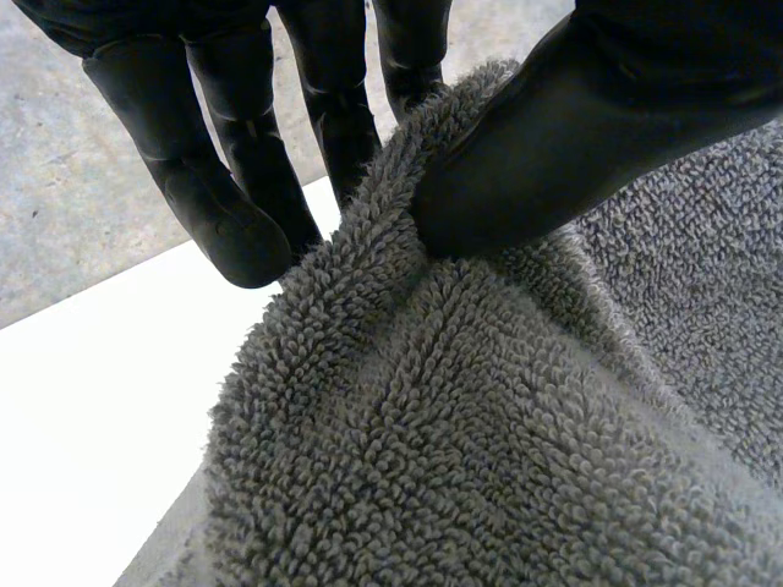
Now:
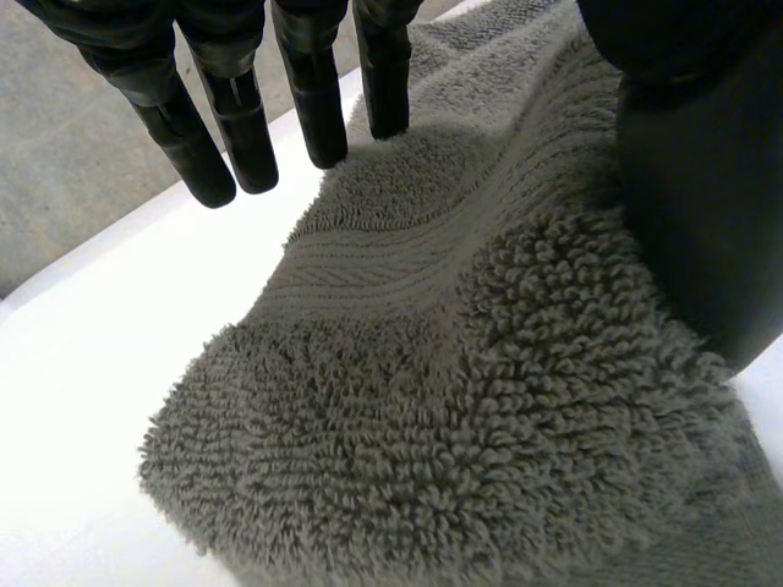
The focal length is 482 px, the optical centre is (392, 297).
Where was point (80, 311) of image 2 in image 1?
out of view
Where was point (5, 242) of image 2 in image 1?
out of view
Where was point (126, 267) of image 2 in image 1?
out of view
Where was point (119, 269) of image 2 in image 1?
out of view
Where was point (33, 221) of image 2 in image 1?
out of view
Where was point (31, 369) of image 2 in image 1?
out of view
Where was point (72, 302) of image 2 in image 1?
out of view
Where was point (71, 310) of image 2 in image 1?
out of view
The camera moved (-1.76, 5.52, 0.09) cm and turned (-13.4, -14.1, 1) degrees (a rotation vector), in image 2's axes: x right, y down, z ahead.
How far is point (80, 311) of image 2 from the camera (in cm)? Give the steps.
In image 1: out of view, so can't triangulate
Estimated depth ≈ 36.9 cm
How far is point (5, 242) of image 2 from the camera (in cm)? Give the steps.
In image 1: out of view, so can't triangulate
Estimated depth ≈ 58.6 cm
